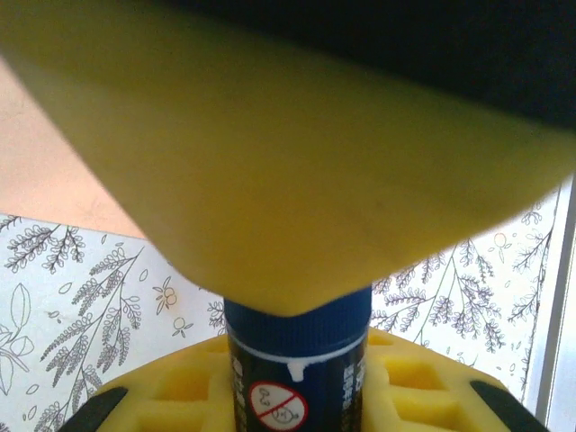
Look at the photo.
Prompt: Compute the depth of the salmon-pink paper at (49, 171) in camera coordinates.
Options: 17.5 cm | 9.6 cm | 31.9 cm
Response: 17.5 cm

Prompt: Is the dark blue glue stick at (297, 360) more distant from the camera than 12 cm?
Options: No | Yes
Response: No

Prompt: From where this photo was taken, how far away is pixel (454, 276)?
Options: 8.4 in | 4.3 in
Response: 8.4 in

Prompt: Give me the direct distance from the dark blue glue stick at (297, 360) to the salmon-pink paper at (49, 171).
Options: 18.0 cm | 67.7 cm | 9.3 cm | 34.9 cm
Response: 18.0 cm

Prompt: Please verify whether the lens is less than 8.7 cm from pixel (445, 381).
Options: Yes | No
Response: Yes

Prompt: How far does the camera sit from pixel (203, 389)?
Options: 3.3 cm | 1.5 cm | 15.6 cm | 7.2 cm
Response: 7.2 cm

